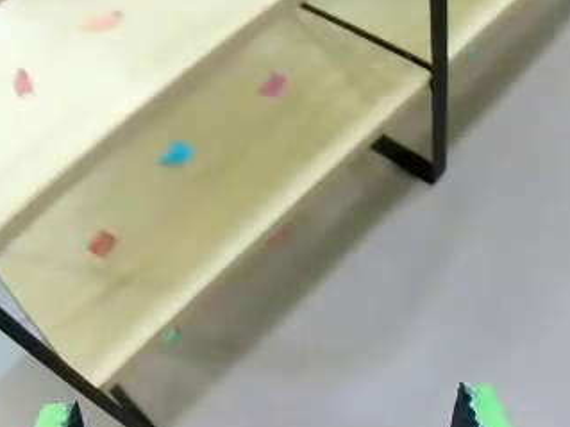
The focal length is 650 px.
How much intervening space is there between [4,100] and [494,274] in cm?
47.5

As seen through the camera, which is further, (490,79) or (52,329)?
(490,79)

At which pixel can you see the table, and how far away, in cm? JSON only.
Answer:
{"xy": [554, 259], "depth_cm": 61.9}

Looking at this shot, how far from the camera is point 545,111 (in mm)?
726

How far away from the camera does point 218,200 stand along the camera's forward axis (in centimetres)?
52.5

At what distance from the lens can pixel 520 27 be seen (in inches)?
31.89

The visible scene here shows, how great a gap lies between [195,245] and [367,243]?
226mm

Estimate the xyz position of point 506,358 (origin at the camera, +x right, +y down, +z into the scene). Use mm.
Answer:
(208, 133, 573)

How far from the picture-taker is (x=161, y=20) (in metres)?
0.385

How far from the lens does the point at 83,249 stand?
52.4cm

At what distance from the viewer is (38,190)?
32.5 centimetres

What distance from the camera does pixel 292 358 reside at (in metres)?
0.612

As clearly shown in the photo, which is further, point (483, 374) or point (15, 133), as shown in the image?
point (483, 374)

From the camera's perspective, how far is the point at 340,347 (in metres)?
0.610

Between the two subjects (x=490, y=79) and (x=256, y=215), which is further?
(x=490, y=79)

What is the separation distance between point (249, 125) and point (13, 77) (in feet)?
0.763

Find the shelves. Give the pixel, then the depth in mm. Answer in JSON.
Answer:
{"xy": [145, 45], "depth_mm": 374}

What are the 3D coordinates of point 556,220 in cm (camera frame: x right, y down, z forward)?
(28.6, 0.5, 64.5)

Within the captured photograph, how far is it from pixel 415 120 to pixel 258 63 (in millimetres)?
227
